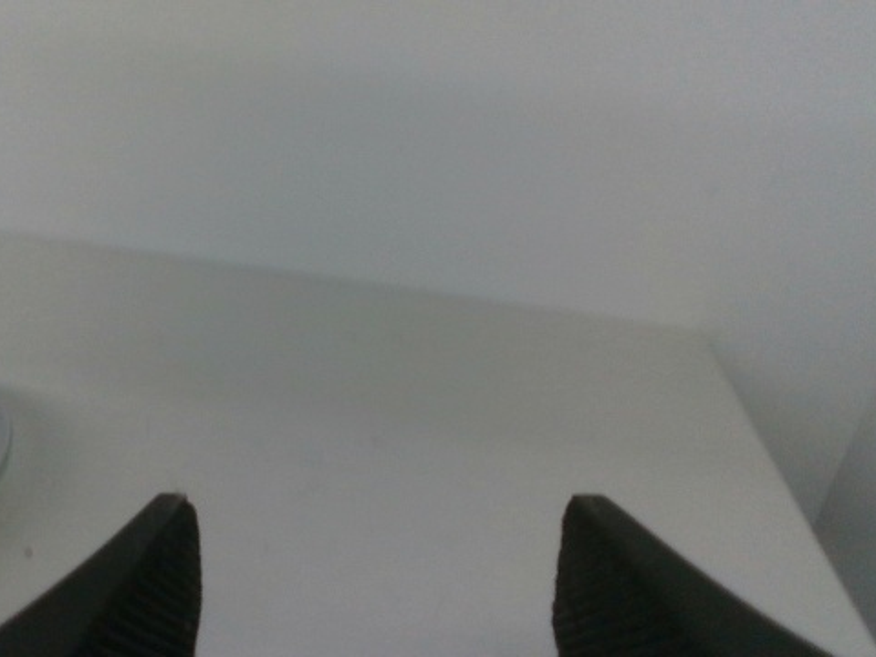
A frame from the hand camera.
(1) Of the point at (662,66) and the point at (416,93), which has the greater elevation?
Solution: The point at (662,66)
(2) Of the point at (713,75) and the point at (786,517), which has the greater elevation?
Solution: The point at (713,75)
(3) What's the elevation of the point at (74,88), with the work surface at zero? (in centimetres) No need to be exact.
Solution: ~12cm
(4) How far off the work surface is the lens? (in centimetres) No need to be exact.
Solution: ~26cm
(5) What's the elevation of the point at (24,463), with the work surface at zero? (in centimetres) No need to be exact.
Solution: ~0cm
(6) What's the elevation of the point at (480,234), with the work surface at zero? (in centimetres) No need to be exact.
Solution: ~5cm
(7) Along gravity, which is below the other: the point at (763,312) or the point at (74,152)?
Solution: The point at (763,312)
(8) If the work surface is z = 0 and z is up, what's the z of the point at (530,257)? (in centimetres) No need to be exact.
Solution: ~4cm
